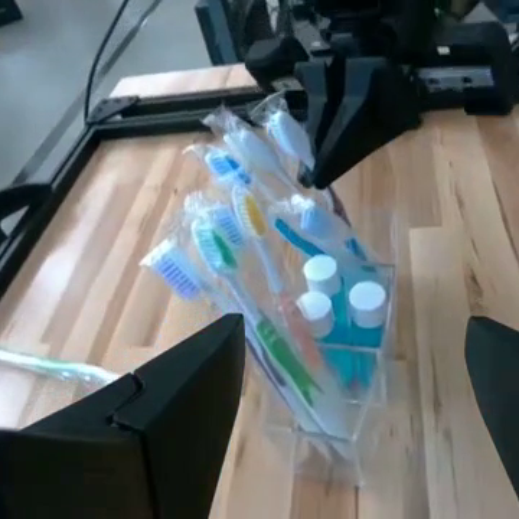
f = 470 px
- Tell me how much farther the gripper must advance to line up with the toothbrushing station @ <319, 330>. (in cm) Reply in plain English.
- To be level with the toothbrushing station @ <319, 330>, the gripper must still advance 16.6 cm.
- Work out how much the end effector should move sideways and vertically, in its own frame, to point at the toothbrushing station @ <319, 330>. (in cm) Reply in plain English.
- In the gripper's frame, pointing the fingers straight at the toothbrushing station @ <319, 330> calls for a shift of 0.9 cm left and 8.5 cm down.
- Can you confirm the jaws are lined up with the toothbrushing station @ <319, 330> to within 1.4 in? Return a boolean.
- False
